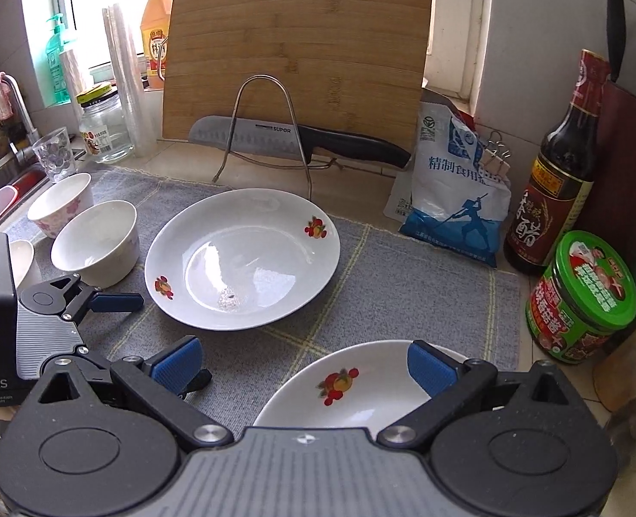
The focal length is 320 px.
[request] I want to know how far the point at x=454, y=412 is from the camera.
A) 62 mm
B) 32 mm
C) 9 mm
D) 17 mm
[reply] A)
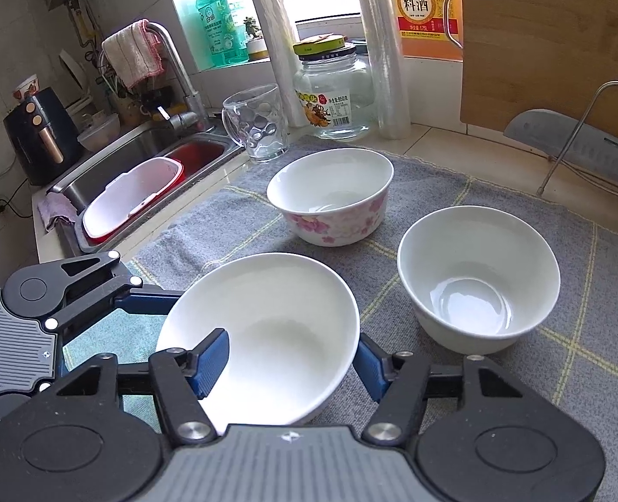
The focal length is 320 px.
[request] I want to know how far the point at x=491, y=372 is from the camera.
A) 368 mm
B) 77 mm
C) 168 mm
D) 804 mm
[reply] B)
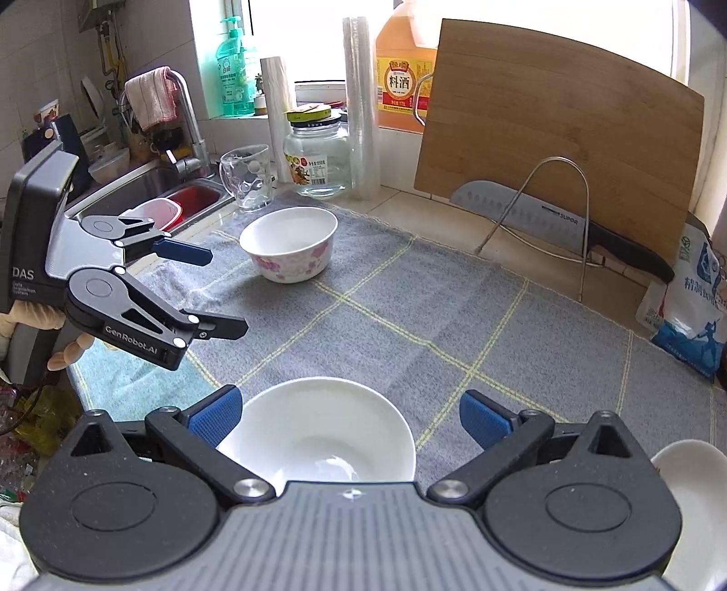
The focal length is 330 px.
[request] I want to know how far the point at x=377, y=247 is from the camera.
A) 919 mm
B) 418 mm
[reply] B)
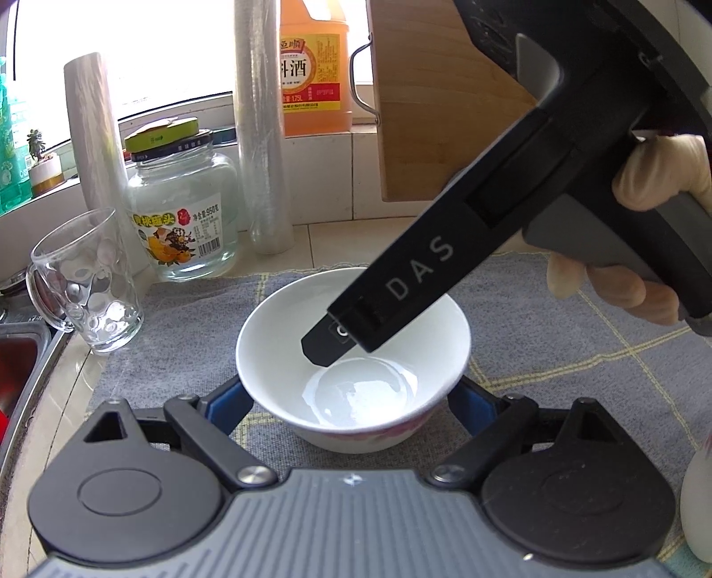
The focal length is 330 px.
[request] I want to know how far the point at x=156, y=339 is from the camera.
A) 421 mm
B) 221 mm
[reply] B)
